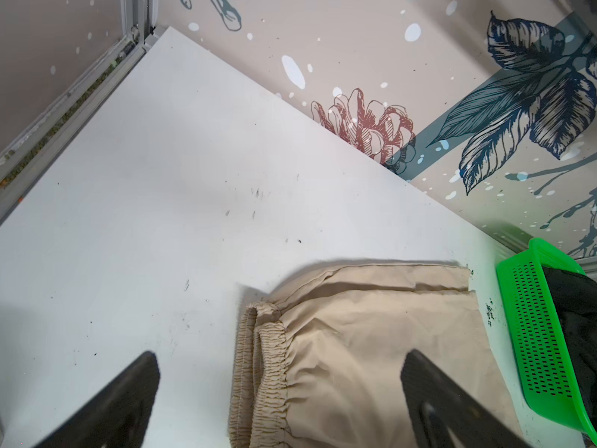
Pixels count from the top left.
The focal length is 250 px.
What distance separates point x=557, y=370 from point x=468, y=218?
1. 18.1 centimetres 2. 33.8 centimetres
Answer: 2.
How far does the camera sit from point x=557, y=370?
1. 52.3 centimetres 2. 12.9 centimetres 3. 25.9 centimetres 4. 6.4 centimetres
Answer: 1.
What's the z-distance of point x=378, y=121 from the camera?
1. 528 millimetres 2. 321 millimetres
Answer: 1.
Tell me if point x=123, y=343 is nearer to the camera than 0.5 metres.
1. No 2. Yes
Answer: 2.
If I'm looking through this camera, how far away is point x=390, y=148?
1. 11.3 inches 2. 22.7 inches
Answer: 2.
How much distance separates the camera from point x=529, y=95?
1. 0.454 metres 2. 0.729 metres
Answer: 1.
